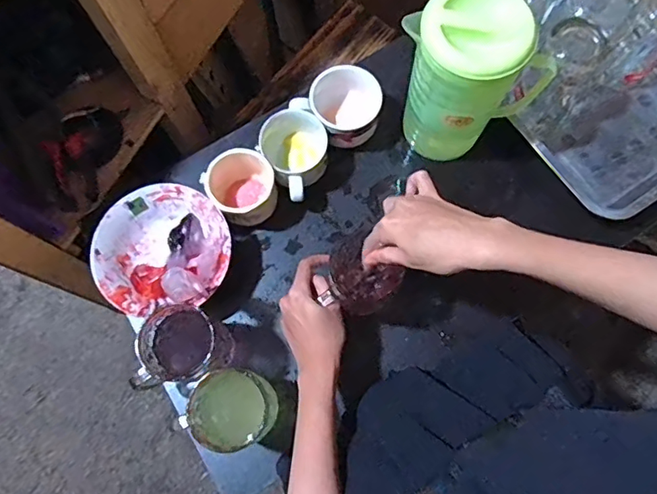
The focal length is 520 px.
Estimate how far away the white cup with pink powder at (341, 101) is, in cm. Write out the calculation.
Endpoints: (315, 78), (375, 130)
Actual span ~ 10.0 cm
Span in pixels = sqrt((375 - 315)**2 + (130 - 78)**2) = 79 px
Depth = focal length * actual span / span in pixels = 520 * 10.0 / 79 = 65.8 cm
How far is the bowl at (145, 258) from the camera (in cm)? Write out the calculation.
Endpoints: (89, 250), (232, 250)
Actual span ~ 17.0 cm
Span in pixels = 232 - 89 = 143 px
Depth = focal length * actual span / span in pixels = 520 * 17.0 / 143 = 61.8 cm
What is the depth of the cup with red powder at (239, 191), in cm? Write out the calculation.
Endpoints: (218, 155), (269, 217)
Actual span ~ 9.7 cm
Span in pixels = sqrt((269 - 218)**2 + (217 - 155)**2) = 80 px
Depth = focal length * actual span / span in pixels = 520 * 9.7 / 80 = 63.0 cm
